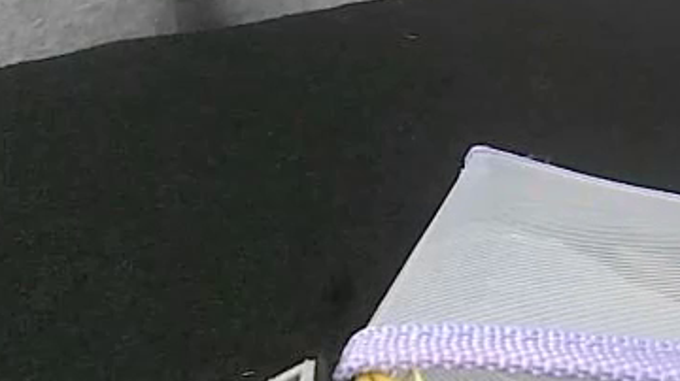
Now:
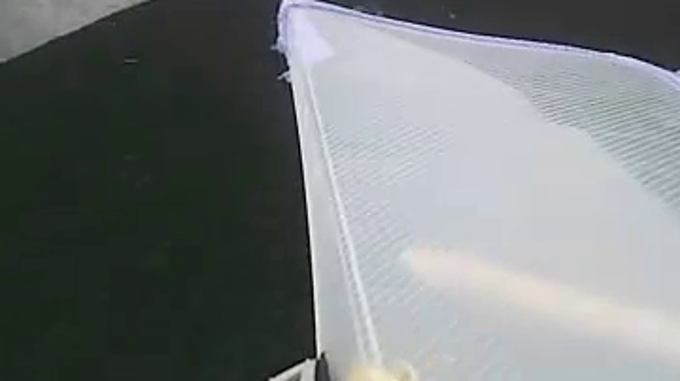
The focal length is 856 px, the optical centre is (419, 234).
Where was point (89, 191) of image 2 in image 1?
[380, 133]
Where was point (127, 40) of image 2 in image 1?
[425, 22]
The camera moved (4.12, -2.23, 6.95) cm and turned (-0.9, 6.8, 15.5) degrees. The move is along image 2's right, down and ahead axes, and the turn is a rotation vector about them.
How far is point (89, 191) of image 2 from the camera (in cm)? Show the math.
In image 1: (380, 133)
Lens distortion: small
Without the rotation = (380, 133) rotated by (0.9, -6.8, -15.5) degrees = (250, 146)
Disparity in x = 250 − 89 = 161 px
Pixels from centre = 250 − 419 = -169 px
Depth = (focal length × move right − pixels from centre × move ahead) ÷ disparity = (856 × 4.12 − (-169) × 6.95) ÷ 161 = (3526.72 − (-1174.55)) ÷ 161 = 4701.27 ÷ 161 = 29.2 cm
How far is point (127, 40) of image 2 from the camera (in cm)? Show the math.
In image 1: (425, 22)
Lens distortion: small
Without the rotation = (425, 22) rotated by (0.9, -6.8, -15.5) degrees = (264, 26)
Disparity in x = 264 − 127 = 137 px
Pixels from centre = 264 − 419 = -155 px
Depth = (focal length × move right − pixels from centre × move ahead) ÷ disparity = (856 × 4.12 − (-155) × 6.95) ÷ 137 = (3526.72 − (-1077.25)) ÷ 137 = 4603.97 ÷ 137 = 33.6 cm
